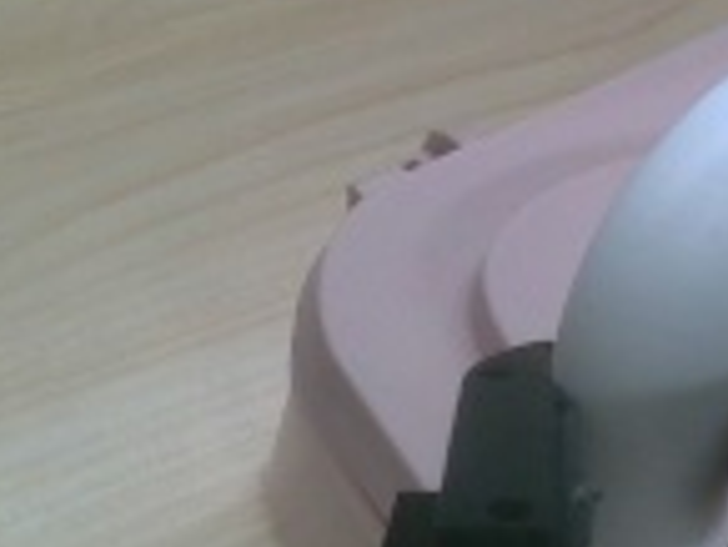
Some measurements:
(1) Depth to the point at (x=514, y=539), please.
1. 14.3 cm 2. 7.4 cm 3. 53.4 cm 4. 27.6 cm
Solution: 2
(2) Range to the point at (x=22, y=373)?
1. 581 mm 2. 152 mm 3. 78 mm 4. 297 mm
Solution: 4
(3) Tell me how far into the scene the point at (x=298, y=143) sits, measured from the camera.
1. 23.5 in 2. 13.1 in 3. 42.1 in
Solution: 2
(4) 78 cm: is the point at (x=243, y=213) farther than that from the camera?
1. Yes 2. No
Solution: 2
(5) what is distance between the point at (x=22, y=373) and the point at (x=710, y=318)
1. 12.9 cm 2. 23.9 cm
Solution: 2
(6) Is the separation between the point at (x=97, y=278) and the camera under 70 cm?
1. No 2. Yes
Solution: 2
